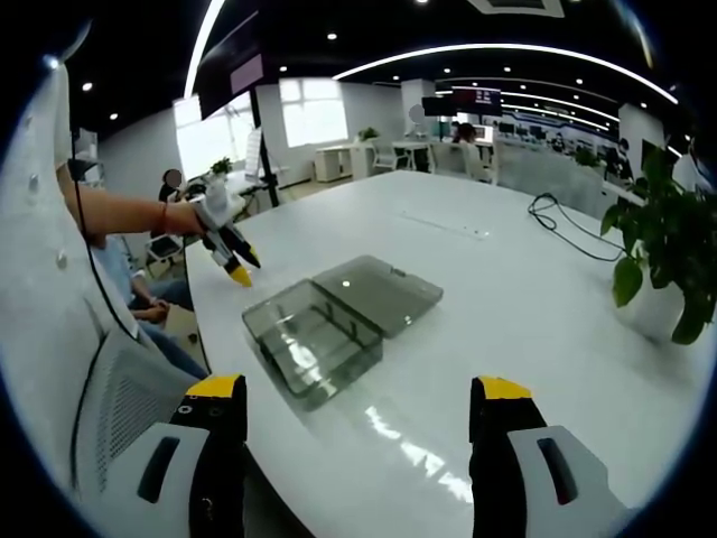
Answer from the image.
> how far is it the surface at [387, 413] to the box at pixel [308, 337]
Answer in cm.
About 14.7 cm
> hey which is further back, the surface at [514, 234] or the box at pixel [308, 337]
The surface at [514, 234]
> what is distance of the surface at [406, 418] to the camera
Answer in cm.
About 20.1 cm
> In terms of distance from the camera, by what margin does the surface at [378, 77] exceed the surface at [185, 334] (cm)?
About 318.7 cm
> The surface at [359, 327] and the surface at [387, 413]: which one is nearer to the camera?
The surface at [387, 413]
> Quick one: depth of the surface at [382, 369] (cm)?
About 25.6 cm
